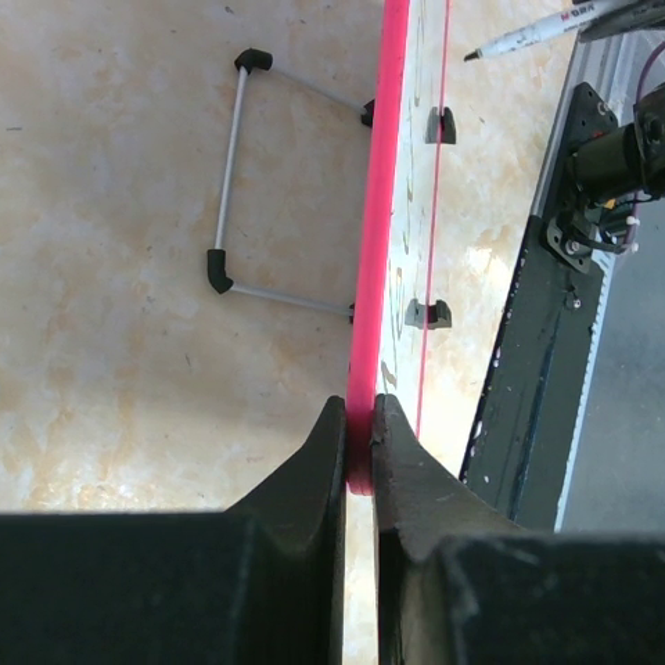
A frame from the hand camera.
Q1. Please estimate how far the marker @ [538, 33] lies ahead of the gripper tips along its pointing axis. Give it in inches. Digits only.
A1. 8.2

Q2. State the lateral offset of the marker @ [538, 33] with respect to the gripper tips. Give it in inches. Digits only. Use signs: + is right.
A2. 3.2

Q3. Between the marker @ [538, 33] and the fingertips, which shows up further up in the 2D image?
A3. the marker @ [538, 33]

